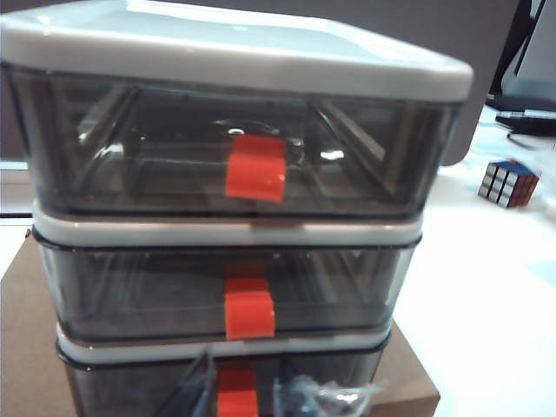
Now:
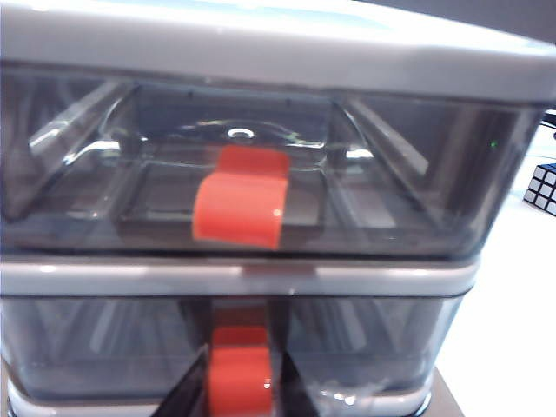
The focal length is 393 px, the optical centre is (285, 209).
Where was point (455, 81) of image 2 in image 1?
[396, 88]
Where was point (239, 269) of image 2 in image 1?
[247, 226]
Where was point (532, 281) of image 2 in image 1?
[486, 265]
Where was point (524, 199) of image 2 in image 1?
[478, 193]
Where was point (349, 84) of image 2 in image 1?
[327, 91]
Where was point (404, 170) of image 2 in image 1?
[365, 150]
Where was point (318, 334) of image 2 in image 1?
[306, 276]
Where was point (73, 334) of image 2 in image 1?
[123, 277]
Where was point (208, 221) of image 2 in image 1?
[236, 181]
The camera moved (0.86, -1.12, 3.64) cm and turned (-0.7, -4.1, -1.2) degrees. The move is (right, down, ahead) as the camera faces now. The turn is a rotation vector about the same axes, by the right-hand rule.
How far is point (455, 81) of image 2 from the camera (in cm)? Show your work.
Match in image 1: (396, 88)
Lens distortion: small
With the camera's turn undone = (396, 88) rotated by (0.7, 4.1, 1.2) degrees = (430, 83)
Parallax in x = 430 − 455 = -25 px
Pixels from centre = 430 − 285 = 145 px
Depth = (focal length × move right − pixels from centre × move ahead) ÷ parallax = (393 × 0.86 − 145 × 3.64) ÷ (-25) = (337.98 − 527.8) ÷ (-25) = -189.82 ÷ (-25) = 7.6 cm
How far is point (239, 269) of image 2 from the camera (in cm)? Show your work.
Match in image 1: (247, 226)
Lens distortion: small
With the camera's turn undone = (247, 226) rotated by (0.7, 4.1, 1.2) degrees = (275, 221)
Parallax in y = 221 − 269 = -48 px
Pixels from centre = 221 − 209 = 12 px
Depth = (focal length × move down − pixels from centre × move ahead) ÷ parallax = (393 × (-1.12) − 12 × 3.64) ÷ (-48) = (-440.16 − 43.68) ÷ (-48) = -483.84 ÷ (-48) = 10.1 cm
